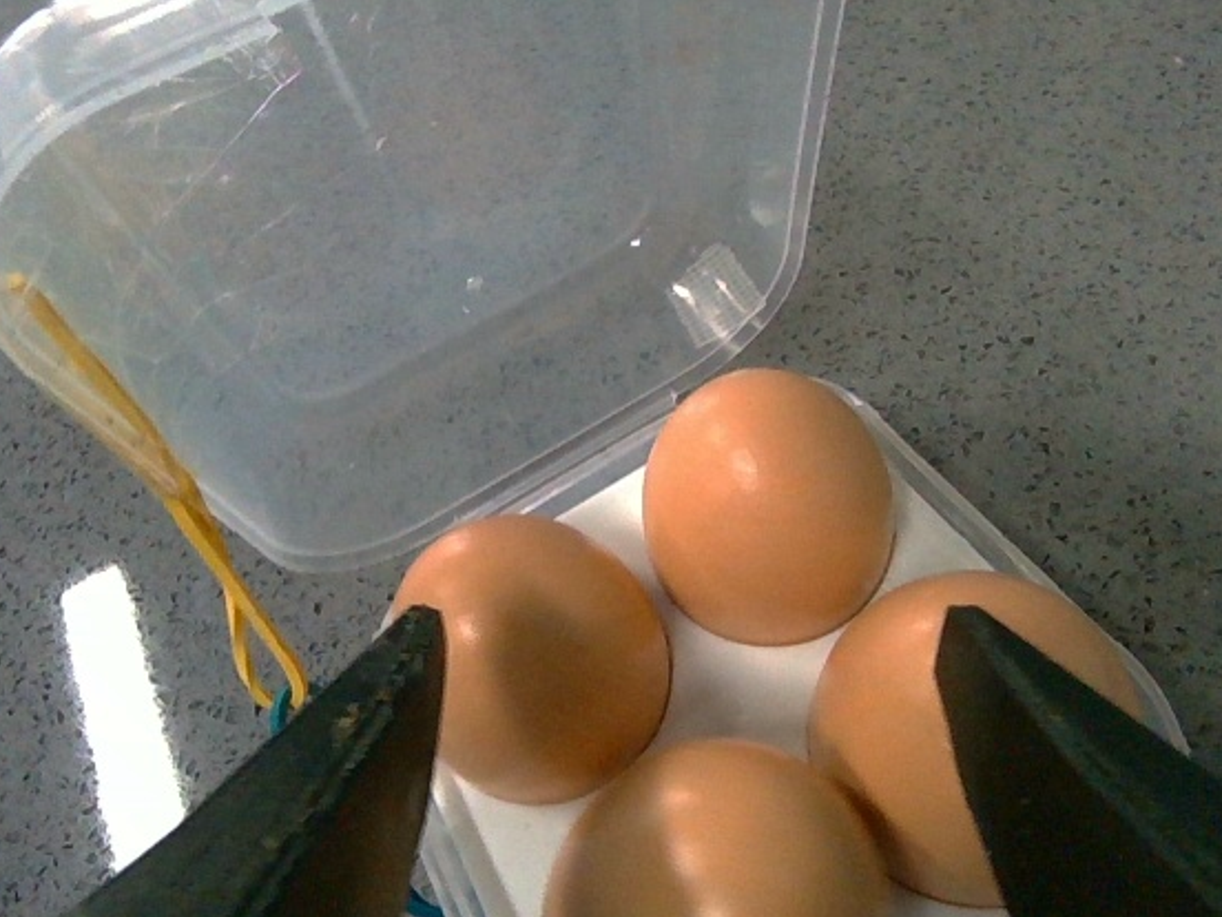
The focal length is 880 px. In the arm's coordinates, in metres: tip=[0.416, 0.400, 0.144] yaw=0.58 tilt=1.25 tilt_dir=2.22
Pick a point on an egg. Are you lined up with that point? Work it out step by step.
Egg: at (720, 849)
Where the gripper would land if lowered vertically: (695, 711)
Gap right in the image ≈ 0.003 m
Gap up in the image ≈ -0.019 m
Image right, in the arm's axes = (cos(yaw), sin(yaw)) = (cos(0.58), sin(0.58)) = (0.836, 0.548)
Image up, in the arm's axes = (-sin(yaw), cos(yaw)) = (-0.548, 0.836)
Move = gap right × image right + gap up × image up = 0.003 × (0.836, 0.548) + (-0.019) × (-0.548, 0.836) = (0.013, -0.014) m
New position = tip + move = (0.416, 0.400) + (0.013, -0.014) = (0.429, 0.386) m
Length of the move = √(0.013² + (-0.014)²) = 0.019 m
Lined up (within 0.02 m)? 0.019 < 0.02, so yes
